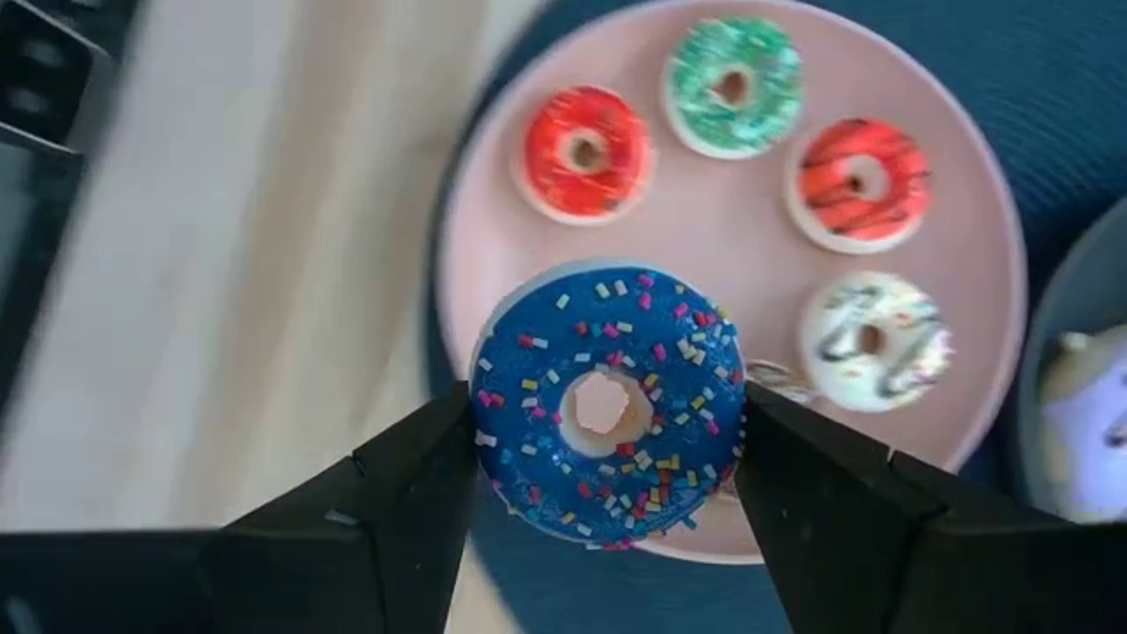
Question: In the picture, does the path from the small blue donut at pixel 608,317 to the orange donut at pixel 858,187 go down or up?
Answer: Up.

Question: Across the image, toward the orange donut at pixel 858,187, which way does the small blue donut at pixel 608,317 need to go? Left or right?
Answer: Right.

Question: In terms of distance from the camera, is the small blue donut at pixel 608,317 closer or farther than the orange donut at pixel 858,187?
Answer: Closer.

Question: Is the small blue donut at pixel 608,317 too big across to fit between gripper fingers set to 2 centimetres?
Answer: Yes.

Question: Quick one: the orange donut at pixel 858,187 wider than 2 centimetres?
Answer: Yes.

